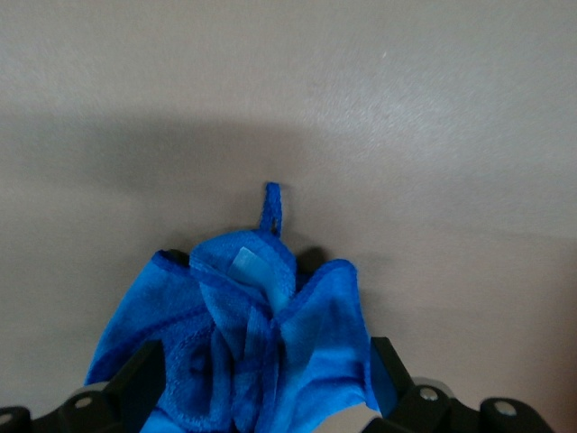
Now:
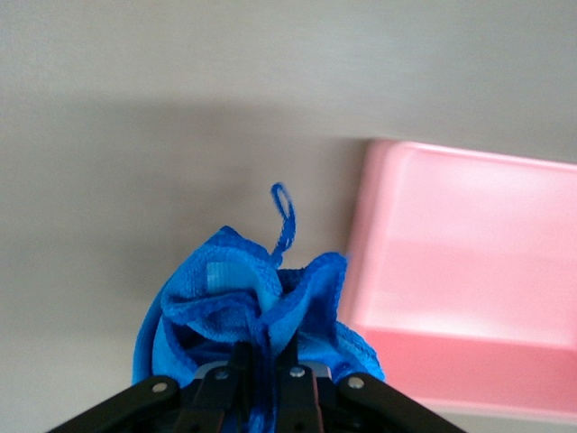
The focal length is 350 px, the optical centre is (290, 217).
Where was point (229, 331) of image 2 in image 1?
moved
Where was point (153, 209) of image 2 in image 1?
hidden
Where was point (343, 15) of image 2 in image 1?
out of view
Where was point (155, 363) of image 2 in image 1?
moved
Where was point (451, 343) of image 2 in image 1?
out of view
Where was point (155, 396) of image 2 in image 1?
on the gripper
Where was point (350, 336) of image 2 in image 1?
moved
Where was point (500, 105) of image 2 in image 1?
out of view
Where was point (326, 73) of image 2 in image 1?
out of view
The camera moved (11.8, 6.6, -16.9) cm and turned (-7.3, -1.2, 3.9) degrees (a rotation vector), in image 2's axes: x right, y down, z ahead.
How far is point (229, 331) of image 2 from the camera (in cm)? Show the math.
Match in image 1: it moved, so can't triangulate
Depth ≈ 15.4 cm
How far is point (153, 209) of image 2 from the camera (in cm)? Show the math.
Match in image 1: hidden, so can't triangulate
Depth ≈ 35.4 cm
